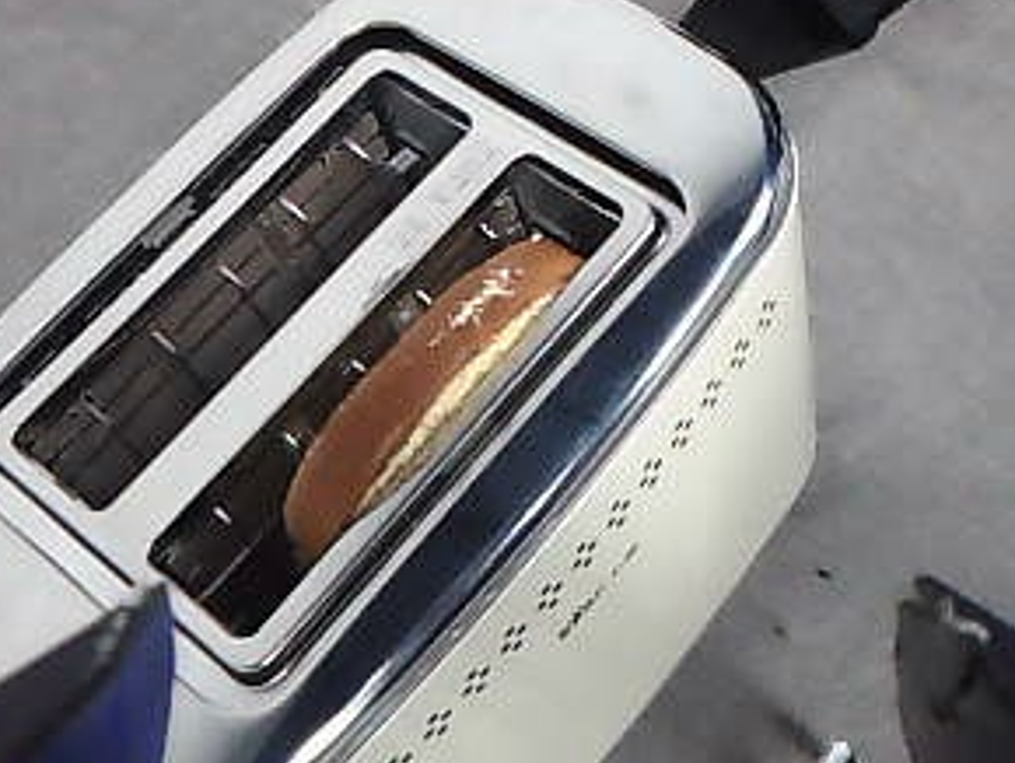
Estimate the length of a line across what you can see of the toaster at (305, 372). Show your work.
Real span ≈ 21.1 cm
Opposite edges: (109, 209), (665, 673)
Span in the image = √((665 - 109)² + (673 - 209)²) = 724 px
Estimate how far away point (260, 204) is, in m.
0.429
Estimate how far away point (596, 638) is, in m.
0.424
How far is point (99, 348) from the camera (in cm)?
40.9
